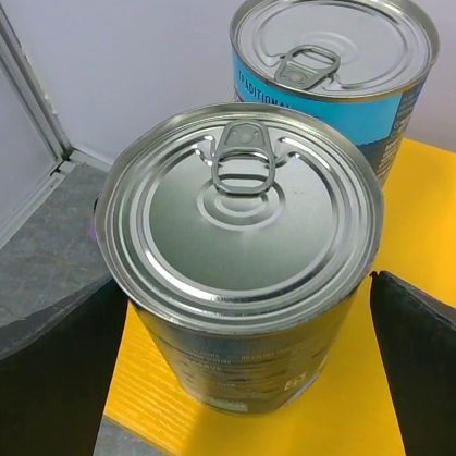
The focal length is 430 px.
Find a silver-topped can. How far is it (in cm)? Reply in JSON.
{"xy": [337, 50], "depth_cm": 17.4}
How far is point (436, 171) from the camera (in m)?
0.28
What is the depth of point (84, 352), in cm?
11.2
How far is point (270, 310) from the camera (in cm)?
11.0
